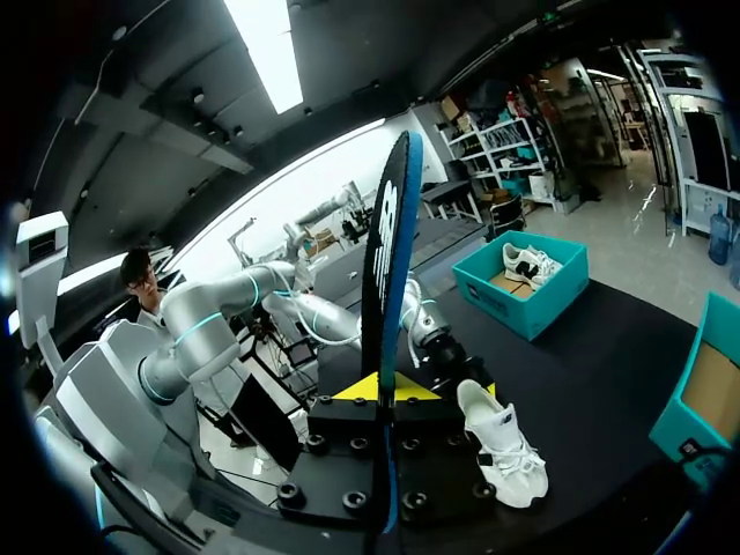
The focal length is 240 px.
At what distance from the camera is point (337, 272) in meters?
2.196

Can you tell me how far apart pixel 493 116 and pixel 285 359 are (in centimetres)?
420.6

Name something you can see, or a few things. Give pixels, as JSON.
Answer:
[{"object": "insole", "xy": [389, 288]}, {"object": "shoe", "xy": [502, 444]}]

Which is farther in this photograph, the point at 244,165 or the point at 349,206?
the point at 244,165

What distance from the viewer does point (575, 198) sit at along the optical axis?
2456 mm

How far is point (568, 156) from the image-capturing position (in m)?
2.316

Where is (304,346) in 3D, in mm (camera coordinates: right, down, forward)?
(-735, 542, 1994)

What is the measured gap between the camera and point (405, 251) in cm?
8.5

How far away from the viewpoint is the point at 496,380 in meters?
0.519

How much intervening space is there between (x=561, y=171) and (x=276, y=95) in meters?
3.349

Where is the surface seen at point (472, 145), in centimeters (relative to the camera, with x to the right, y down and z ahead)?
(165.8, -276.1, 404.1)

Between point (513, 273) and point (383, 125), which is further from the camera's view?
point (383, 125)

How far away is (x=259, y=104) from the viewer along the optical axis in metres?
2.529

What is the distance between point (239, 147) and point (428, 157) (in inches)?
147.74

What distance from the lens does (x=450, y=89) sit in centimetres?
358.6

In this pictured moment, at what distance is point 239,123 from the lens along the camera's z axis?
2.660 m

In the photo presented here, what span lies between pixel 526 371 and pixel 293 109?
4864 mm

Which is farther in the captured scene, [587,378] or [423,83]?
[423,83]
